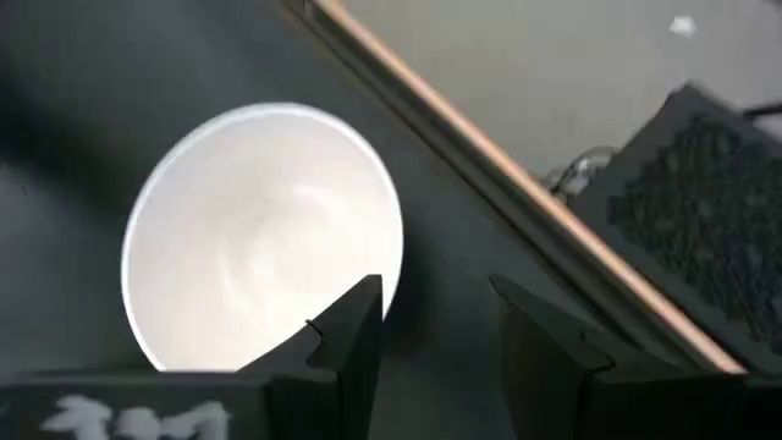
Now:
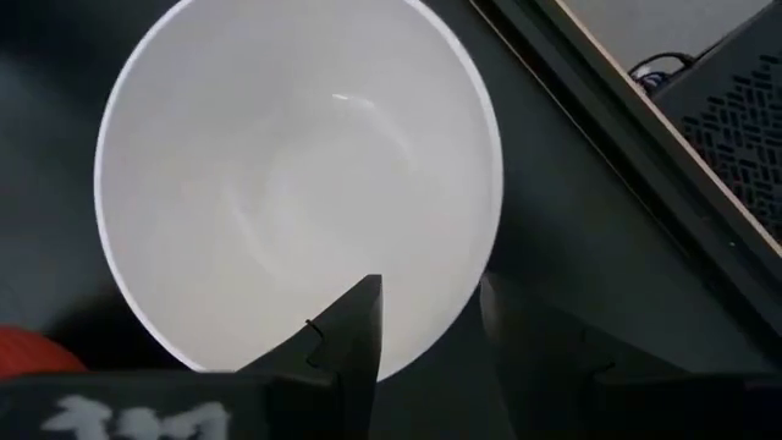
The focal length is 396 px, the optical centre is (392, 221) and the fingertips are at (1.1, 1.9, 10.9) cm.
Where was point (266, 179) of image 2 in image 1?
[250, 252]
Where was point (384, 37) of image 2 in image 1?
[327, 149]
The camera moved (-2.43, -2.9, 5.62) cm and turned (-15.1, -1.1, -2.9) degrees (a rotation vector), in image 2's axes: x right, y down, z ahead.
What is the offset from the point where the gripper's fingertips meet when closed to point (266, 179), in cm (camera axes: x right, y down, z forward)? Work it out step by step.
Match in image 1: (250, 252)
Lens distortion: small
With the camera's turn undone = (250, 252) rotated by (15.1, 1.1, 2.9) degrees = (258, 140)
Parallax in y = 140 - 179 = -39 px
Pixels from centre = 140 - 221 = -81 px
Depth = (focal length × move down - pixels from centre × move ahead) / parallax = (396 × (-2.9) - (-81) × 5.62) / (-39) = (-1148.4 - (-455.22)) / (-39) = -693.18 / (-39) = 17.8 cm
Right of the camera = (x - centre x) × depth / focal length = (266 - 392) × 17.8 / 396 = -5.7 cm
Down from the camera = (y - centre y) × depth / focal length = (179 - 221) × 17.8 / 396 = -1.9 cm
Offset = (right, down, depth) - fingertips = (-5.7, -1.9, 17.8) - (1.1, 1.9, 10.9) = (-6.8, -3.8, 6.9) cm
If I closed now, would that point be between the fingertips? no
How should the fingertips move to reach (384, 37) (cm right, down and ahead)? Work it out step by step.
Match in image 1: (327, 149)
Lens distortion: small
With the camera's turn undone = (327, 149) rotated by (15.1, 1.1, 2.9) degrees = (336, 30)
Parallax in x = 336 - 384 = -48 px
Pixels from centre = 336 - 392 = -56 px
Depth = (focal length × move right - pixels from centre × move ahead) / parallax = (396 × (-2.43) - (-56) × 5.62) / (-48) = (-962.28 - (-314.72)) / (-48) = -647.56 / (-48) = 13.5 cm
Right of the camera = (x - centre x) × depth / focal length = (384 - 392) × 13.5 / 396 = -0.3 cm
Down from the camera = (y - centre y) × depth / focal length = (37 - 221) × 13.5 / 396 = -6.3 cm
Offset = (right, down, depth) - fingertips = (-0.3, -6.3, 13.5) - (1.1, 1.9, 10.9) = (-1.4, -8.2, 2.6) cm
If I closed now, would that point be between the fingertips? no
